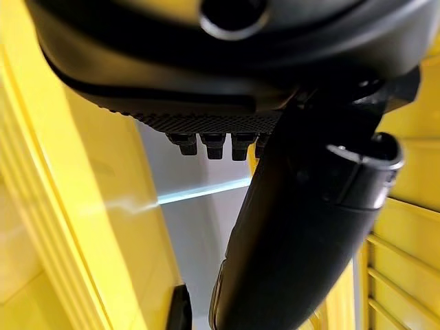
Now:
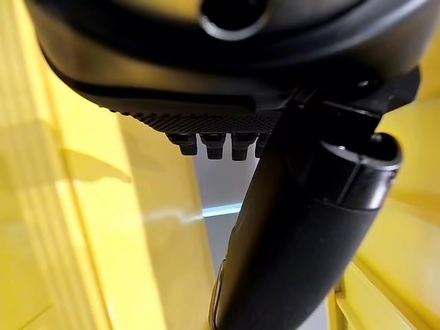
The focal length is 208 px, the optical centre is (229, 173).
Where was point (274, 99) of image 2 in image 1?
on the gripper
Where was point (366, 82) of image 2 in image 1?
on the gripper
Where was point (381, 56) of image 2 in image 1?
on the gripper
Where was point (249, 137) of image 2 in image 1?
on the gripper
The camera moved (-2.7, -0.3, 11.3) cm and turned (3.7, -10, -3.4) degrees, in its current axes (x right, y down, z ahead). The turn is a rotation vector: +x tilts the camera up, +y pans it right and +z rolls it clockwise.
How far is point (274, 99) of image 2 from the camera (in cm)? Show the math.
Same point in image 1: it moves with the camera, so can't triangulate
Depth by eye ≈ 6.2 cm
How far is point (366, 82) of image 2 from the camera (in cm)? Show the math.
Same point in image 1: it moves with the camera, so can't triangulate
Depth by eye ≈ 5.4 cm
